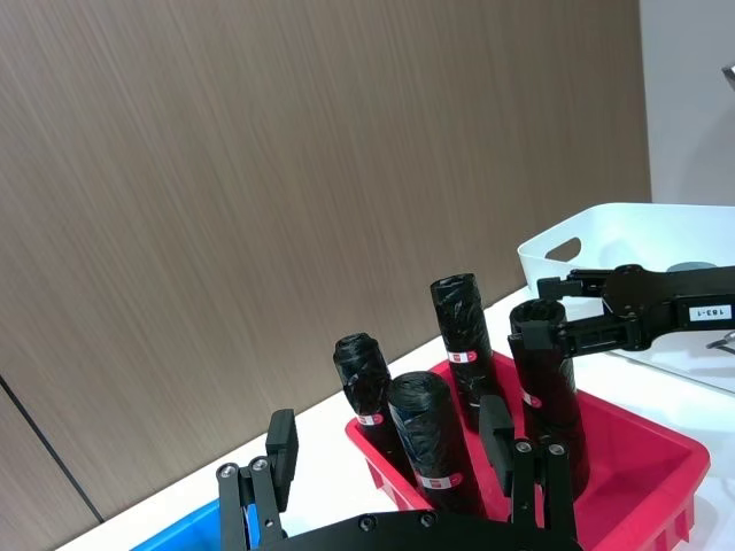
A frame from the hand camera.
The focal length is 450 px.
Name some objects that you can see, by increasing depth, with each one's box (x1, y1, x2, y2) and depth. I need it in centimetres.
- red plastic basket: [346, 354, 710, 551], 35.0 cm
- white plastic basket: [518, 203, 735, 393], 61.5 cm

